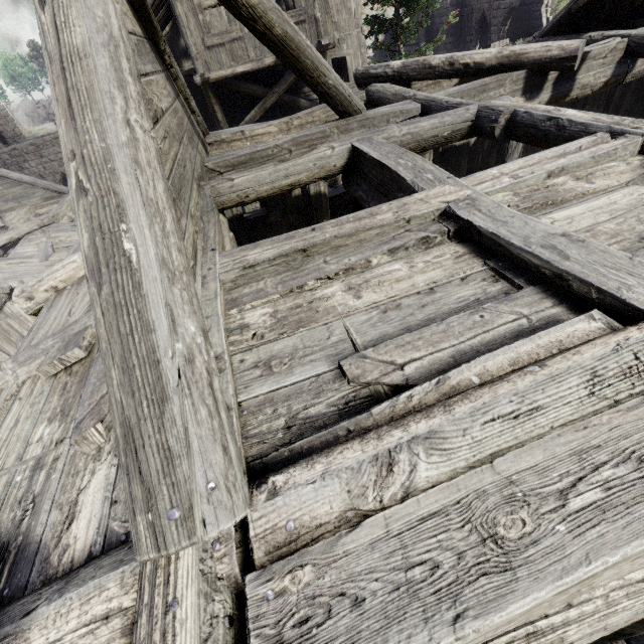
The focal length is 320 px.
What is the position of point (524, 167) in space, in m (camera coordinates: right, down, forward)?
(1.95, -1.49, 3.10)

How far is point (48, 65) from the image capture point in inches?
67.6

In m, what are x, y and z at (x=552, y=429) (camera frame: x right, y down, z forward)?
(0.94, 0.44, 1.31)

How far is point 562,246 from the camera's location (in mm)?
2137

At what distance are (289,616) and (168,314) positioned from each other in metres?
1.17

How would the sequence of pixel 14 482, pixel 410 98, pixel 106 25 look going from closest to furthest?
pixel 106 25, pixel 14 482, pixel 410 98

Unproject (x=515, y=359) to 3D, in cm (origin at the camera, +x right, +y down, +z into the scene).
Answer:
(97, 19, 161)

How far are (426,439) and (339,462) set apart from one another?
371 mm

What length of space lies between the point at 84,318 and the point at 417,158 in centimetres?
388

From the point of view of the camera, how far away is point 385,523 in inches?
46.1

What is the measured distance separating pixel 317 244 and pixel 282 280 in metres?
0.44

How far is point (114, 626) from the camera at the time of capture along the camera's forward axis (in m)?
1.21

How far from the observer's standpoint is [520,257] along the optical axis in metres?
2.23

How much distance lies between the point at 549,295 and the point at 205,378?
6.75 ft

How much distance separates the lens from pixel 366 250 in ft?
8.98

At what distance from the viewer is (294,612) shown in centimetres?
105

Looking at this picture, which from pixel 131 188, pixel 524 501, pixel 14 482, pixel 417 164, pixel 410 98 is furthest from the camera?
pixel 410 98

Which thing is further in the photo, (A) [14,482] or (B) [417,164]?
(B) [417,164]

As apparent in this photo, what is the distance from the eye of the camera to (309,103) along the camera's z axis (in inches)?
566

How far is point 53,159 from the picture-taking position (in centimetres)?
2377

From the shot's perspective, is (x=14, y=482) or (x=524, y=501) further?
(x=14, y=482)

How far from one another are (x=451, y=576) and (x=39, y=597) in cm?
169

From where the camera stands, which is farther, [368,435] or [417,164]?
[417,164]
